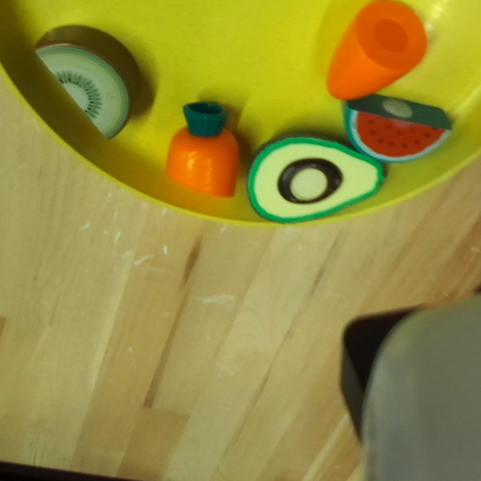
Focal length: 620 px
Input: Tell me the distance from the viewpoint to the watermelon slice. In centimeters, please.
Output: roughly 28.6 cm
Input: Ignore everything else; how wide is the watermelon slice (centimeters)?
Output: roughly 3.1 cm
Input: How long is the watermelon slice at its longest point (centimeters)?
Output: roughly 4.8 cm
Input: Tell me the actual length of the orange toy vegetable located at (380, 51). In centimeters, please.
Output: roughly 4.8 cm
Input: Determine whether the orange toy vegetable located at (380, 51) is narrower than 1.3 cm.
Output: no
